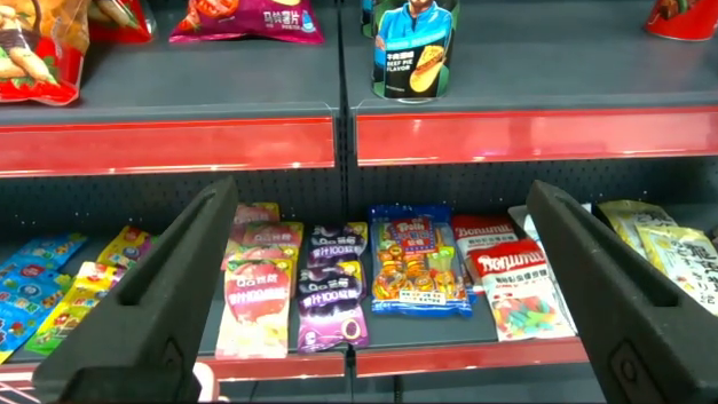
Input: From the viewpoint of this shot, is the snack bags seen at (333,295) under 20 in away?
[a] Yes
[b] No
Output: b
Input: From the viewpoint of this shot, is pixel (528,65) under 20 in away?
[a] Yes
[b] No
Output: a
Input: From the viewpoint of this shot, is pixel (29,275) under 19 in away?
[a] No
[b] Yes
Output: a
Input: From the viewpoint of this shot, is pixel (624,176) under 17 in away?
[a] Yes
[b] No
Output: b
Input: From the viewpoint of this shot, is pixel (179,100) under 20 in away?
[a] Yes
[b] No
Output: a
